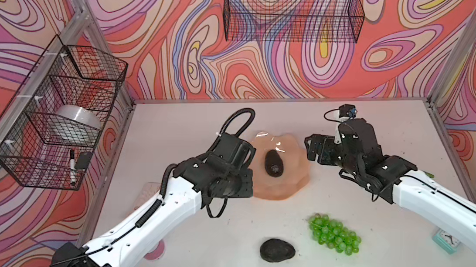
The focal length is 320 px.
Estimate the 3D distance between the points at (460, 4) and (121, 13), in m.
1.054
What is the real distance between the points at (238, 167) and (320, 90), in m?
0.696
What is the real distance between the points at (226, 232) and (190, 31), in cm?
65.0
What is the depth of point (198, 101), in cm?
127.2
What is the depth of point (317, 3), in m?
0.998
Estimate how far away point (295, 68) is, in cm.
118.0
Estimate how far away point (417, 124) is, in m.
1.185
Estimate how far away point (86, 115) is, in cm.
74.9
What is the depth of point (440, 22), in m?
1.039
